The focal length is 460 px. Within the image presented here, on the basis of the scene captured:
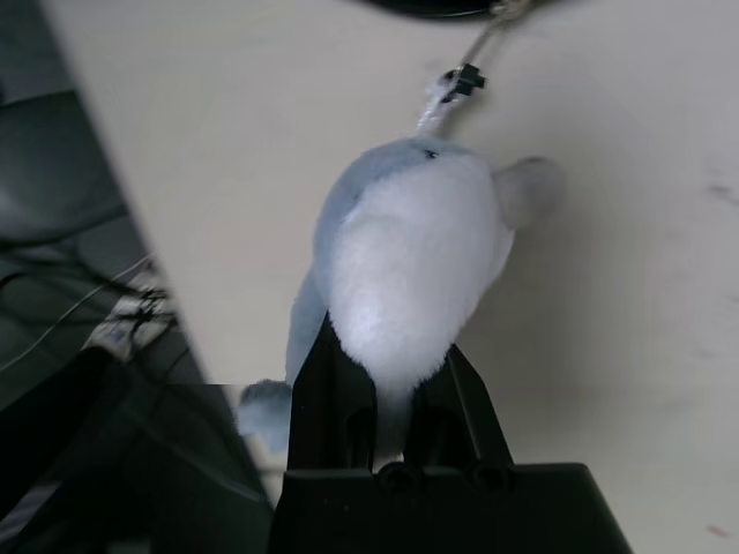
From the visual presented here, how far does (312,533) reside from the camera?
5.9 centimetres

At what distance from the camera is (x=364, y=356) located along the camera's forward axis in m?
0.10

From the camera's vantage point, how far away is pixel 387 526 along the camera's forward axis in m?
0.06

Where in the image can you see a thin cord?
(476, 47)

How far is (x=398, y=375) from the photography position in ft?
0.33

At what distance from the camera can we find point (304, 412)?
90mm

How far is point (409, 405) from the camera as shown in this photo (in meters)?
0.10
